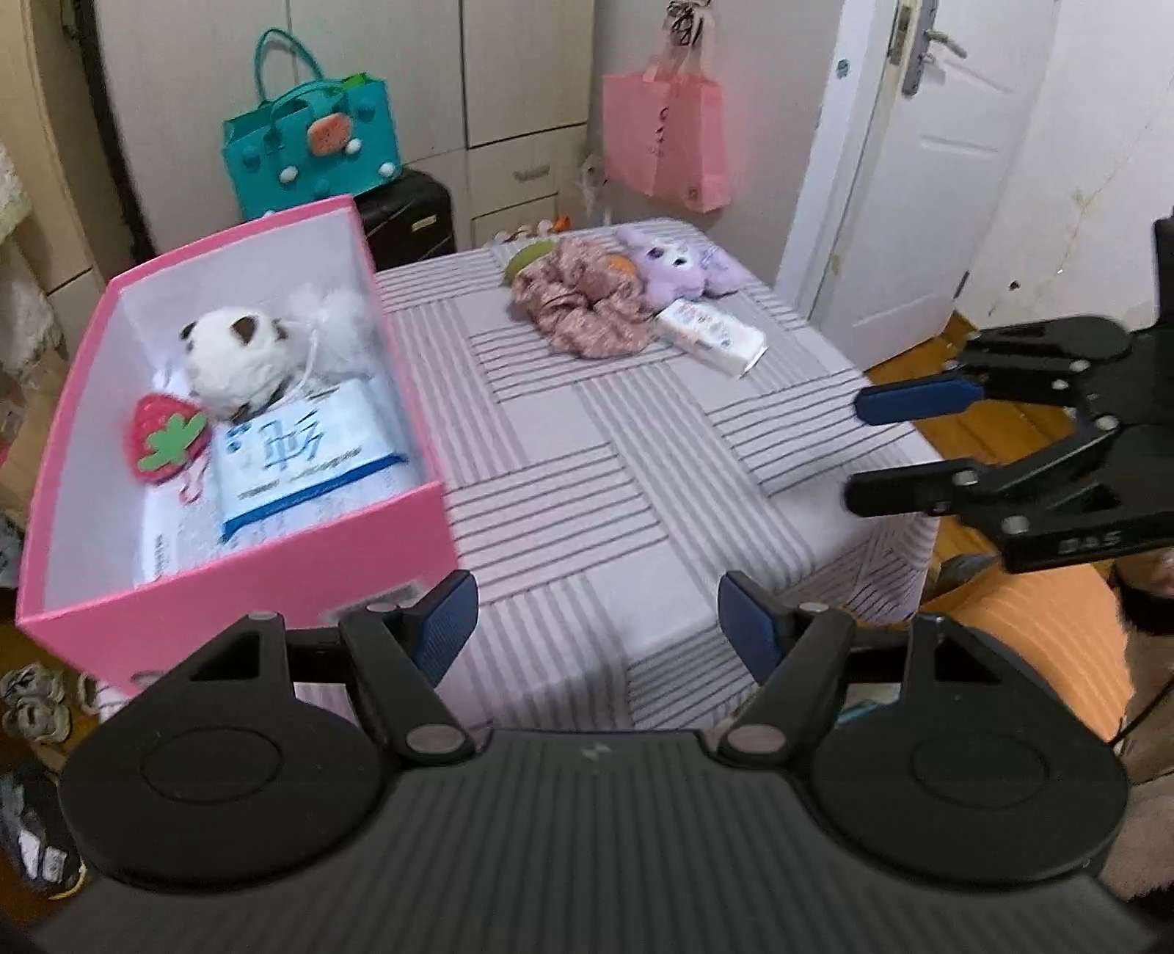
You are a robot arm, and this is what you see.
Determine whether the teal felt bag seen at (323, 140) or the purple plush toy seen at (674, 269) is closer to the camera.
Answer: purple plush toy
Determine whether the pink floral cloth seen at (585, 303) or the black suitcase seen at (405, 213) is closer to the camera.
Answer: pink floral cloth
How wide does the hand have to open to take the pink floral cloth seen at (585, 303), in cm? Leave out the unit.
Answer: 8.0
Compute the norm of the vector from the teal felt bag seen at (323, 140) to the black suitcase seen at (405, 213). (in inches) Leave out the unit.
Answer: 8.4
